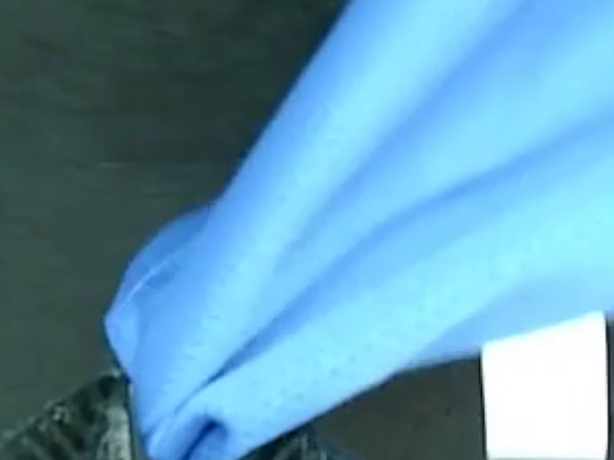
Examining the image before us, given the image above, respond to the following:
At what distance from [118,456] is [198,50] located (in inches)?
2.53

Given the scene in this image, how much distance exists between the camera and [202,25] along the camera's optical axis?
144 mm

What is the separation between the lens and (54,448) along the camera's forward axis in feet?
0.35

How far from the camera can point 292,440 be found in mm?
113

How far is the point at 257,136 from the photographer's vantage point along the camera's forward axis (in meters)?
0.15

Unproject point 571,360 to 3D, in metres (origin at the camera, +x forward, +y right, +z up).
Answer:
(0.170, 0.047, -0.023)

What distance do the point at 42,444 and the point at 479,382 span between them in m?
0.09

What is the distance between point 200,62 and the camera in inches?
5.75

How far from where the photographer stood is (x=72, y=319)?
0.17 meters

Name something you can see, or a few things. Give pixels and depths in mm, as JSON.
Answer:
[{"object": "white tag", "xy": [545, 391], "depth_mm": 172}]

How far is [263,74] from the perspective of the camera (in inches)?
5.81

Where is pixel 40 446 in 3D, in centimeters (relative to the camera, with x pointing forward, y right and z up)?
(10.6, -3.1, -2.5)

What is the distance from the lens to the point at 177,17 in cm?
14.3
